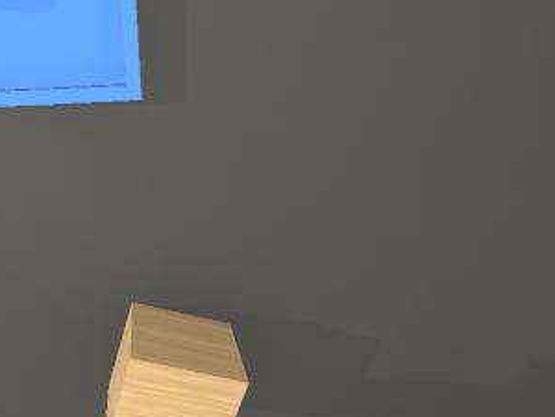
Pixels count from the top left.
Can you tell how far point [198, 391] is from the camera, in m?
approximately 0.171 meters
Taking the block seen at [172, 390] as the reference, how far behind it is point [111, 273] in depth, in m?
approximately 0.026 meters
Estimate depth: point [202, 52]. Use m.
approximately 0.181 meters
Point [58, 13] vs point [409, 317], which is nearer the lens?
point [58, 13]
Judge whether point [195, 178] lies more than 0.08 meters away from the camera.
yes
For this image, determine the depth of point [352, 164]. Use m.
approximately 0.205 meters
